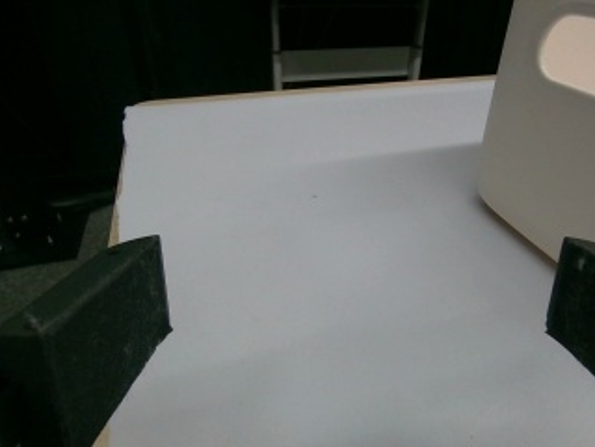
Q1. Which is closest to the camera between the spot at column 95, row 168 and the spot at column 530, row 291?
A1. The spot at column 530, row 291, by the look of it.

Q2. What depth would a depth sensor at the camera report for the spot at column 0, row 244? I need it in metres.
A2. The spot at column 0, row 244 sits about 1.38 m away.

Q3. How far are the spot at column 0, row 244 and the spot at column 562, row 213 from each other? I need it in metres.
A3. That's roughly 1.63 m.

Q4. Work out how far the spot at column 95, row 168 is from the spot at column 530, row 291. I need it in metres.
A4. Close to 1.78 m.

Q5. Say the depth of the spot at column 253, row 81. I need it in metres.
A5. It's about 1.78 m away.

